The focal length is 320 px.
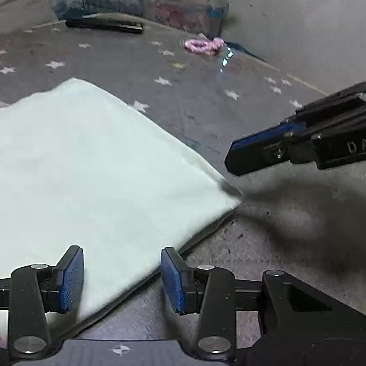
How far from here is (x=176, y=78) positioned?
1.390ft

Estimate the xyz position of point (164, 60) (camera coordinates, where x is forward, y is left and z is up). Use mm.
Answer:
(475, 24, 194)

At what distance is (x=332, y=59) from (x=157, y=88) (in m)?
1.345

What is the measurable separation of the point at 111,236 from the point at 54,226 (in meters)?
0.035

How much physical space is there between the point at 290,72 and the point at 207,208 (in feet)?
5.126

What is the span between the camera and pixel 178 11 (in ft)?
4.827

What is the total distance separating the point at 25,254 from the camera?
6.25 inches

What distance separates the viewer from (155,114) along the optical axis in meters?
0.332

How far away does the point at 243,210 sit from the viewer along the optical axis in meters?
0.248

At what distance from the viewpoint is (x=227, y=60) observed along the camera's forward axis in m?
0.534

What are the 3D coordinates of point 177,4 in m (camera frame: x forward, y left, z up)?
(1.455, -0.006, 0.919)

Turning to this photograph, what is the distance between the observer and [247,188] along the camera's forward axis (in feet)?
0.890

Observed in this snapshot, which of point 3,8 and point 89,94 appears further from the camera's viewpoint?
point 3,8

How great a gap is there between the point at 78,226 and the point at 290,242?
0.509 ft

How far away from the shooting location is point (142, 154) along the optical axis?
236 mm

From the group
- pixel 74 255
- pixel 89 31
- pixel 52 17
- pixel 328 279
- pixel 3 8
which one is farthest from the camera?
pixel 52 17

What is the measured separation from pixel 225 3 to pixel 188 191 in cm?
160.4

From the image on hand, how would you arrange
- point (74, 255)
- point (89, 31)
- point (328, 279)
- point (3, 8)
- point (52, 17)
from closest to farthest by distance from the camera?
point (74, 255) < point (328, 279) < point (89, 31) < point (3, 8) < point (52, 17)

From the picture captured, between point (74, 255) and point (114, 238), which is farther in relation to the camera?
point (114, 238)

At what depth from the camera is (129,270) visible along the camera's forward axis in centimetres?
16.5

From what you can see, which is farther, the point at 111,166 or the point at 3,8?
the point at 3,8

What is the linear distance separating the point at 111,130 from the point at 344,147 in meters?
0.174

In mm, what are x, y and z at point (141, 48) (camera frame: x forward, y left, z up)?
(506, 65, 231)
